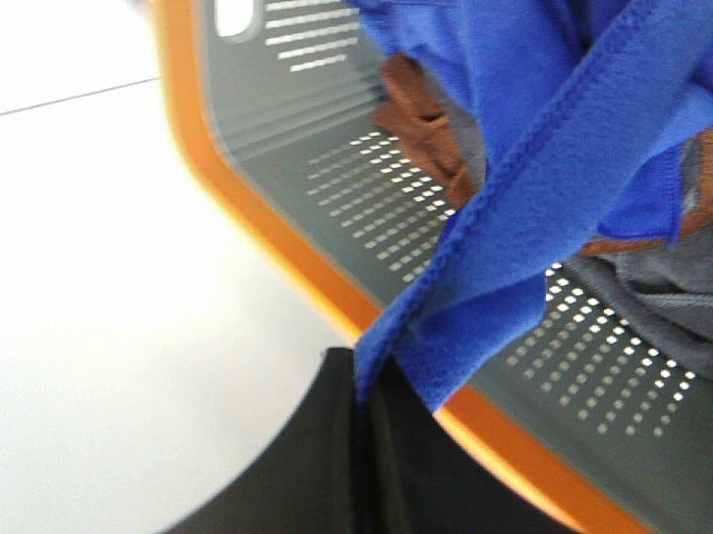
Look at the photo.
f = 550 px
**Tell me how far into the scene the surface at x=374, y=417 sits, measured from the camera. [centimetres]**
Around 8.8 cm.

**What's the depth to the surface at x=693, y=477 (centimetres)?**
Roughly 25.9 cm.

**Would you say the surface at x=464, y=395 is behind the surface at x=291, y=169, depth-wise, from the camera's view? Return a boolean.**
False

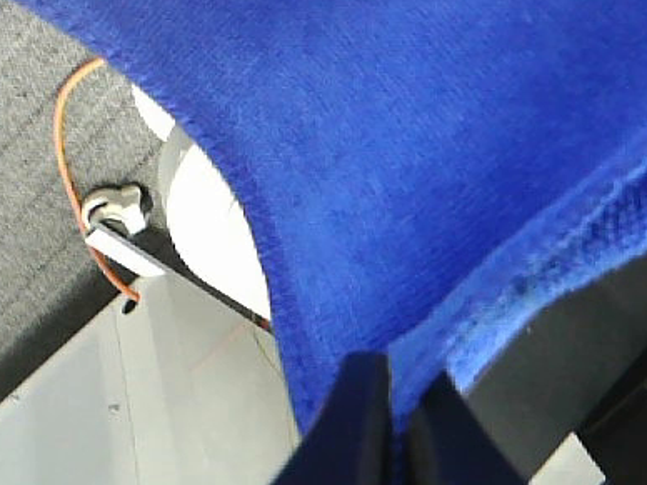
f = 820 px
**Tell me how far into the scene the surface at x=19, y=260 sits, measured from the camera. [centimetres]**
Around 105.0 cm.

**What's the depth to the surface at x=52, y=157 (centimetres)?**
Roughly 98.2 cm.

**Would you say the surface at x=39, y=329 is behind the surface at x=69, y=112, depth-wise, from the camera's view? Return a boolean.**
True

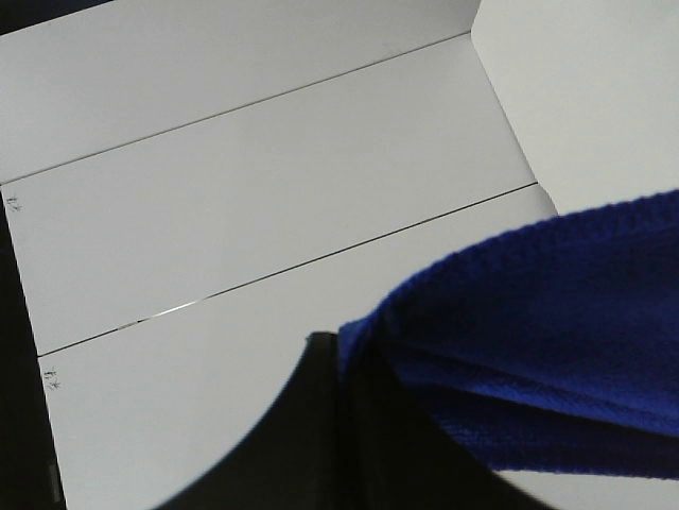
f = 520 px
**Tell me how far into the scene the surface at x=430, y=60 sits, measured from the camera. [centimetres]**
Around 125.2 cm.

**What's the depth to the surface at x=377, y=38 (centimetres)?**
Roughly 126.4 cm.

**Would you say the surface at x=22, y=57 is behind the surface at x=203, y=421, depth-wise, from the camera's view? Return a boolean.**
True

